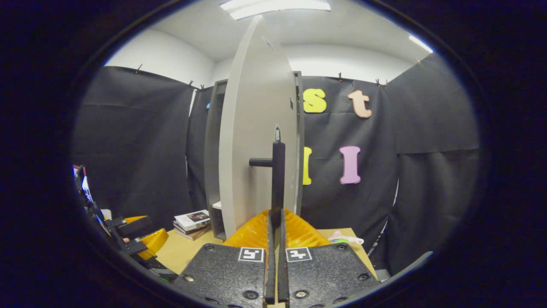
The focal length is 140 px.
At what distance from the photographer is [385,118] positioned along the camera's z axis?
67.3cm

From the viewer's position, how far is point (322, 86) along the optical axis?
2.602ft

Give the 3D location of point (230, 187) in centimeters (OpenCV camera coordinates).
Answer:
(-3.5, 2.7, 10.4)

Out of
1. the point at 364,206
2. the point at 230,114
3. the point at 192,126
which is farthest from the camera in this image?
the point at 192,126

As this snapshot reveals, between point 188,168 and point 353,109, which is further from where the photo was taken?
point 188,168

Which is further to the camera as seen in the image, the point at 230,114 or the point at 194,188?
the point at 194,188

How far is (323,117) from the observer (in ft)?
2.588

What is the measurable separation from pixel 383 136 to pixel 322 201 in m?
0.634

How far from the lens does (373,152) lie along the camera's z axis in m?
0.702

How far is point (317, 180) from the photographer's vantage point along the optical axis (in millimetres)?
789

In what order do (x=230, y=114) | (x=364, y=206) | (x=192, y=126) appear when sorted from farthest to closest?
1. (x=192, y=126)
2. (x=364, y=206)
3. (x=230, y=114)

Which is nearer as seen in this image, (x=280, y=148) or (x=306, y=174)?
(x=280, y=148)

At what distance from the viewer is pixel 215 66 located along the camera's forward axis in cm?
120.1

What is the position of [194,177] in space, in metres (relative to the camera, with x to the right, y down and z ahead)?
(-0.631, 0.179, 0.943)

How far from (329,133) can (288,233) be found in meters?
0.800

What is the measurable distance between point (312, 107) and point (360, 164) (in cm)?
50.0

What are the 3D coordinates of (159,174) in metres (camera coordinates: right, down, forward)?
(-0.749, 0.129, 0.656)

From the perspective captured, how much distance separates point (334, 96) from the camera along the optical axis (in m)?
0.767

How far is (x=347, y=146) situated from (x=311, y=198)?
1.380ft

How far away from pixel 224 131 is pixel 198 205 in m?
1.135

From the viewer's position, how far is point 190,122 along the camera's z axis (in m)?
0.952

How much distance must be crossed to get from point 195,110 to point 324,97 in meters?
0.996

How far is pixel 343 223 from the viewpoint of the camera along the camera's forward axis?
0.741 meters
